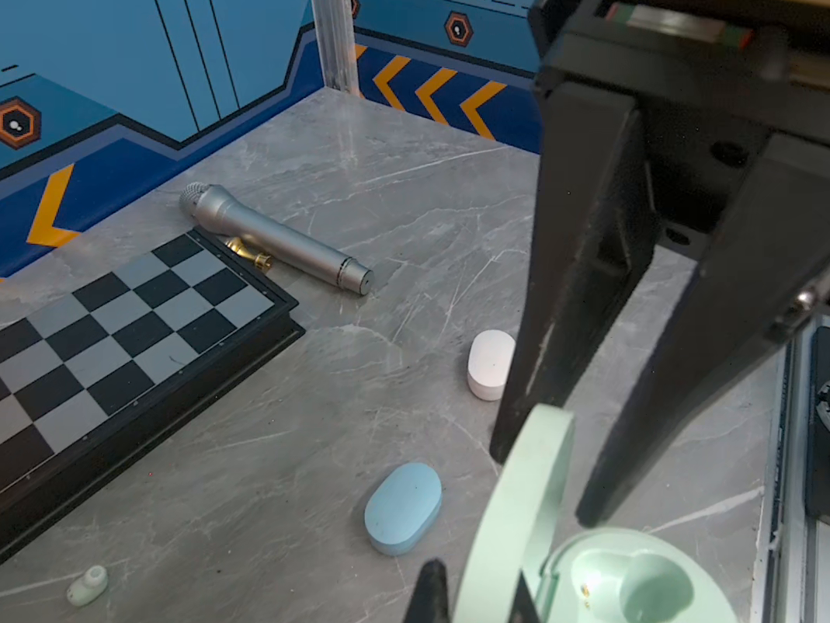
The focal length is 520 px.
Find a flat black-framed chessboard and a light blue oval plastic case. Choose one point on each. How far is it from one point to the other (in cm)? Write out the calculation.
Flat black-framed chessboard: pixel (26, 415), depth: about 37.7 cm
Light blue oval plastic case: pixel (402, 507), depth: about 35.5 cm
Difference across the image: about 27.9 cm
Depth difference = 37.7 - 35.5 = 2.2 cm
Distance = sqrt(difference across the image^2 + depth difference^2) = sqrt(27.9^2 + 2.2^2) = 28.0 cm
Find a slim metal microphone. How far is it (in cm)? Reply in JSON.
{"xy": [276, 239], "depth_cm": 53.4}
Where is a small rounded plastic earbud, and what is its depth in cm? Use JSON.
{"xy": [88, 585], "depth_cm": 32.4}
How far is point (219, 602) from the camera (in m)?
0.335
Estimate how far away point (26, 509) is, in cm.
34.8
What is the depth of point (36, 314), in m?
0.441
